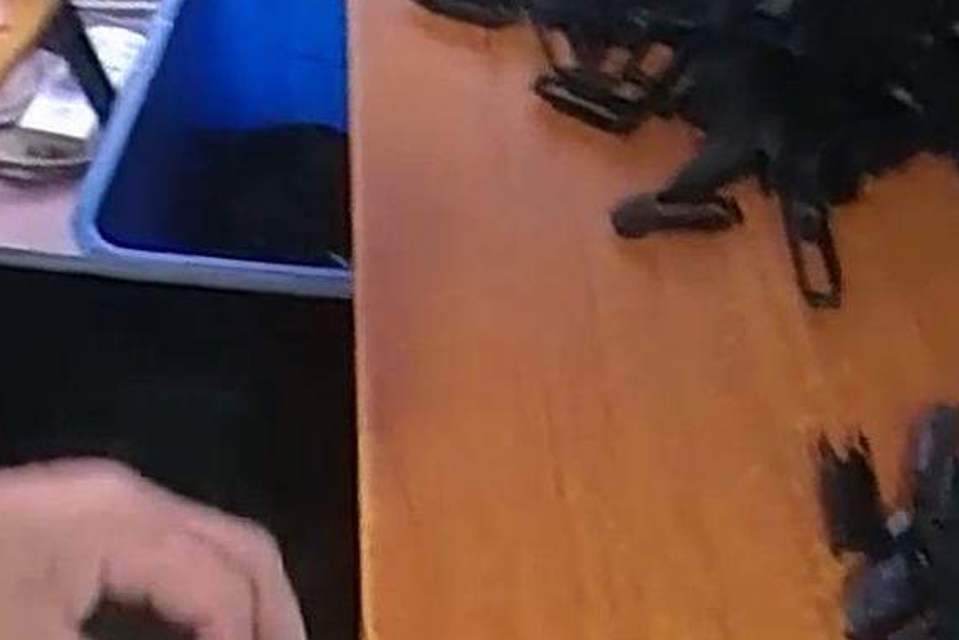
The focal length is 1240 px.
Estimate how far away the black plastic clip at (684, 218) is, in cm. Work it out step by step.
Endpoints: (610, 218), (739, 207)
True size ≈ 5.6 cm
Size in the image = √((739 − 610)² + (218 − 207)²) = 129 px
Depth = focal length × true size / size in the image = 1240 × 5.6 / 129 = 53.8 cm
